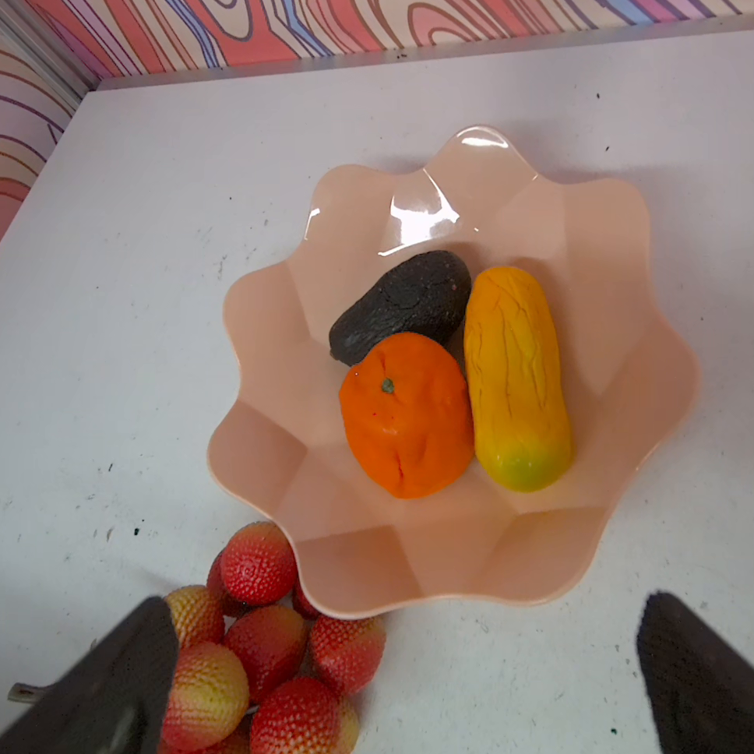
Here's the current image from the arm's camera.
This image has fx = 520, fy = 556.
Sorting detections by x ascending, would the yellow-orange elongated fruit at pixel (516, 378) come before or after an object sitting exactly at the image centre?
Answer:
After
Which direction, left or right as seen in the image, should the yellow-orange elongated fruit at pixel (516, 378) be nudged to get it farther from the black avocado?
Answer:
Right
